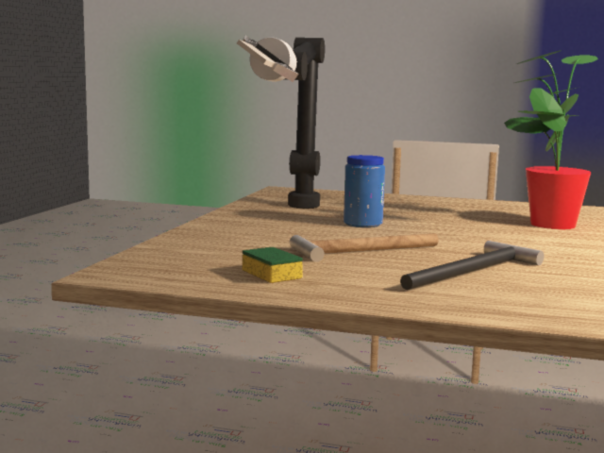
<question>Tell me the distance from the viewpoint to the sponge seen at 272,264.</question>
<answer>The depth of the sponge seen at 272,264 is 125 cm.</answer>
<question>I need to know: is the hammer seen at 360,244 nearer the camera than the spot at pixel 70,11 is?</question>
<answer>Yes</answer>
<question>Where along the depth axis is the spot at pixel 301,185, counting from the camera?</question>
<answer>The spot at pixel 301,185 lies at roughly 194 cm from the camera.</answer>
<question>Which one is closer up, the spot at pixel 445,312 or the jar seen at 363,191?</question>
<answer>From the camera's viewpoint, the closer of the spot at pixel 445,312 and the jar seen at 363,191 is the spot at pixel 445,312.</answer>
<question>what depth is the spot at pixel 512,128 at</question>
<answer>As far as I can tell, the spot at pixel 512,128 is 177 cm from the camera.</answer>
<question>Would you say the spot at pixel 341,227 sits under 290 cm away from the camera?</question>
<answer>Yes</answer>
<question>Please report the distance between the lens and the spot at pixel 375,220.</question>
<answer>The camera depth at the spot at pixel 375,220 is 171 cm.</answer>
